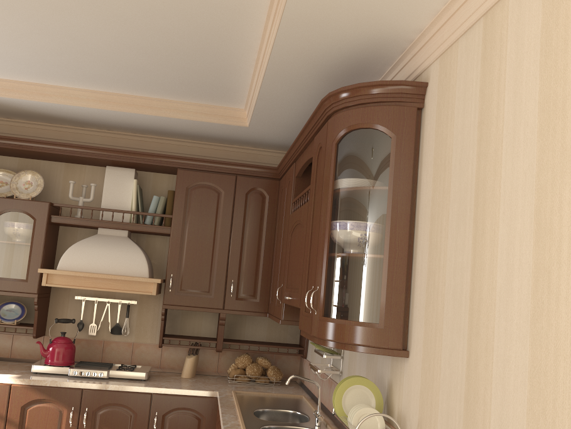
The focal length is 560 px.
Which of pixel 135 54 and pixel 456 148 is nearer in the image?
pixel 456 148

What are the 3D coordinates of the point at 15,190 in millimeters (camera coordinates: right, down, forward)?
(-1802, -157, 3685)

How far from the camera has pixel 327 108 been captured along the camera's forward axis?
7.81 feet

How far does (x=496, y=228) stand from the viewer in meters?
1.50

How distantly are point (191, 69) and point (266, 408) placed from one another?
1.87m

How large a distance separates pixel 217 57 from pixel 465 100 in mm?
1416

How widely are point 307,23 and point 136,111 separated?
1710mm

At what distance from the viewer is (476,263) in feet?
5.22

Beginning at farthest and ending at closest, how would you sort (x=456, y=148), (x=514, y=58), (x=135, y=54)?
(x=135, y=54)
(x=456, y=148)
(x=514, y=58)

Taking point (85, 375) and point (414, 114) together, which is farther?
point (85, 375)

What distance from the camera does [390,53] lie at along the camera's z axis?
2333mm

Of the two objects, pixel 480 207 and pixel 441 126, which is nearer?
pixel 480 207

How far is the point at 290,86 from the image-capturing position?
281 centimetres

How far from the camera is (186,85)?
3.22 meters

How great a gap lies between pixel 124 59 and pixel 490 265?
2.18 metres

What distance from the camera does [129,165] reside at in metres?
3.87

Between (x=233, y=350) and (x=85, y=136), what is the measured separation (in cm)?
184

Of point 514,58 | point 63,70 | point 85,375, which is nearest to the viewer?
point 514,58

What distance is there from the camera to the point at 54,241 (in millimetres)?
3808

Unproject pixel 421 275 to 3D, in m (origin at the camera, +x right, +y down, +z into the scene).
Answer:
(0.48, 0.22, 1.98)

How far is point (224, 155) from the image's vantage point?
4120mm

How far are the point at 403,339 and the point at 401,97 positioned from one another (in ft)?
2.98

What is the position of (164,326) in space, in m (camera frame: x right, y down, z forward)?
(-0.83, 0.76, 3.76)
